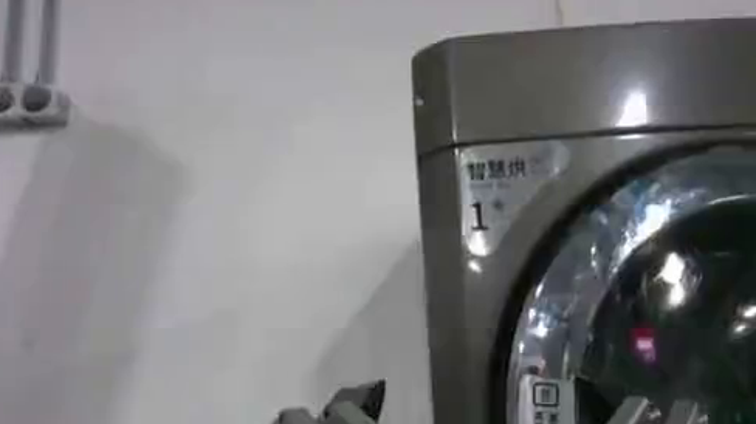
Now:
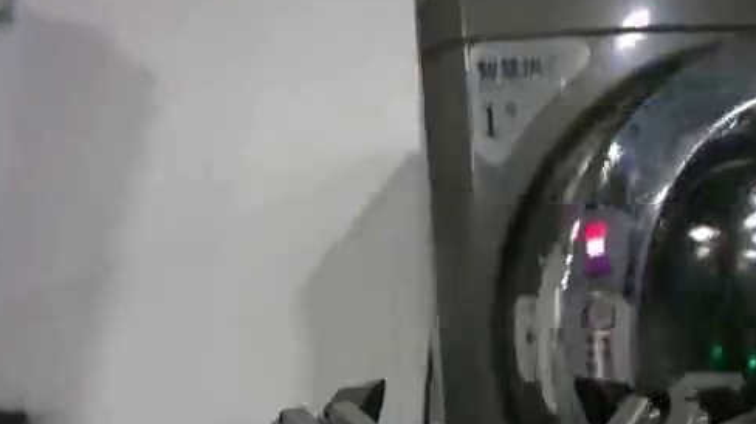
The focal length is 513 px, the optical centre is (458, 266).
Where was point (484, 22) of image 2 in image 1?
[474, 127]
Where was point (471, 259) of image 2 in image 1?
[463, 345]
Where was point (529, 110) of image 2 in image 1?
[515, 206]
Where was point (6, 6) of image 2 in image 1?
[62, 113]
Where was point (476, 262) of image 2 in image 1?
[467, 348]
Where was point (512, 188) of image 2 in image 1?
[501, 277]
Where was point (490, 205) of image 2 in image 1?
[480, 294]
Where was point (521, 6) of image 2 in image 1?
[506, 115]
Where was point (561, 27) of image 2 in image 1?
[544, 132]
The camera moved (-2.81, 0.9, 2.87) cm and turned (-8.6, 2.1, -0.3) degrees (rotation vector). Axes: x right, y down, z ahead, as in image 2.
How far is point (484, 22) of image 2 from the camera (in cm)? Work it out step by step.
Match in image 1: (474, 127)
Lens distortion: small
Without the rotation = (474, 127) rotated by (8.6, -2.1, 0.3) degrees = (456, 40)
Shift in x = 456 - 484 = -28 px
Pixels from centre = 456 - 458 = -2 px
Depth = (focal length * move right - pixels from centre * move ahead) / shift = (513 * (-2.81) - (-2) * 2.87) / (-28) = (-1441.53 - (-5.74)) / (-28) = -1435.79 / (-28) = 51.3 cm
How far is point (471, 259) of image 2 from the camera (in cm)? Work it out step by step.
Match in image 1: (463, 345)
Lens distortion: small
Without the rotation = (463, 345) rotated by (8.6, -2.1, 0.3) degrees = (444, 267)
Shift in x = 444 - 471 = -27 px
Pixels from centre = 444 - 458 = -14 px
Depth = (focal length * move right - pixels from centre * move ahead) / shift = (513 * (-2.81) - (-14) * 2.87) / (-27) = (-1441.53 - (-40.18)) / (-27) = -1401.35 / (-27) = 51.9 cm
